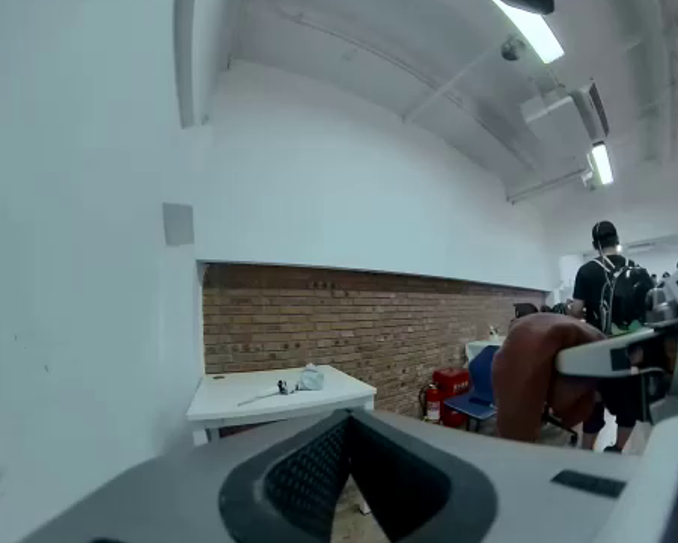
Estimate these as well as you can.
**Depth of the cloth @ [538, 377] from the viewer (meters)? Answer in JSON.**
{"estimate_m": 0.174}

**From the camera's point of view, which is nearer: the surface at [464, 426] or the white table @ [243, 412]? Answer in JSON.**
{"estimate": "white table @ [243, 412]"}

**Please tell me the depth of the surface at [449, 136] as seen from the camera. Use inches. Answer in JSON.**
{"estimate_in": 101.1}

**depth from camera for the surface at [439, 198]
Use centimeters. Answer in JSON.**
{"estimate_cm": 228.2}

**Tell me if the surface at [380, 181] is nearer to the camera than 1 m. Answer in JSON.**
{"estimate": false}

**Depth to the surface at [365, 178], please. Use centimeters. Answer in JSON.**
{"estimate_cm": 187.1}

